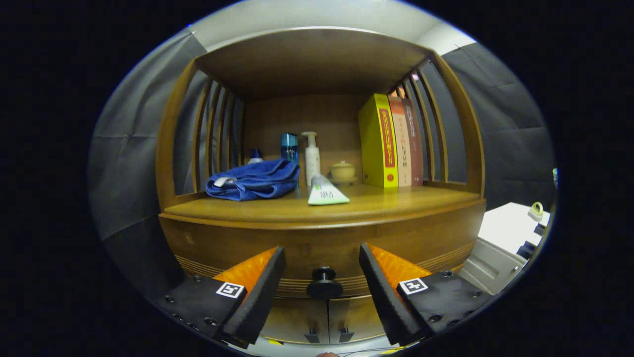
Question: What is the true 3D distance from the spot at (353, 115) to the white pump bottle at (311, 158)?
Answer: about 27.7 centimeters

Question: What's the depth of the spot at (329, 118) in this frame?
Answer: about 58.4 centimeters

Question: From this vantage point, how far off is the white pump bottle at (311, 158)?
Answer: about 52.9 centimeters

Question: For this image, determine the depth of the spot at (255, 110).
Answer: about 57.5 centimeters

